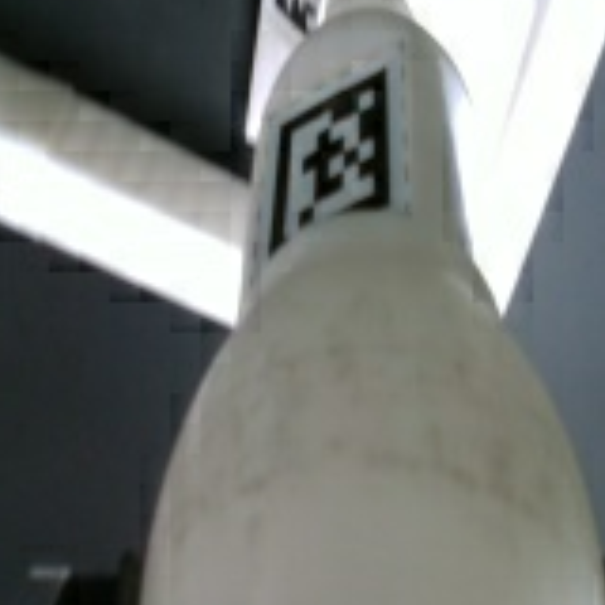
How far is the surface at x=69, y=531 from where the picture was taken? Looking through the camera, the surface at x=69, y=531 is about 30.8 cm away.
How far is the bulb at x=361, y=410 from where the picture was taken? Looking through the camera, the bulb at x=361, y=410 is about 6.8 cm away.
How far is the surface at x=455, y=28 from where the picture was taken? Looking through the camera, the surface at x=455, y=28 is about 20.3 cm away.
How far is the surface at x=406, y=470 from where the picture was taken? Looking through the camera, the surface at x=406, y=470 is about 6.6 cm away.
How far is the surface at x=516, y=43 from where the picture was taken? Looking through the camera, the surface at x=516, y=43 is about 20.3 cm away.
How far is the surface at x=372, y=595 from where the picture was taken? Looking through the camera, the surface at x=372, y=595 is about 6.3 cm away.
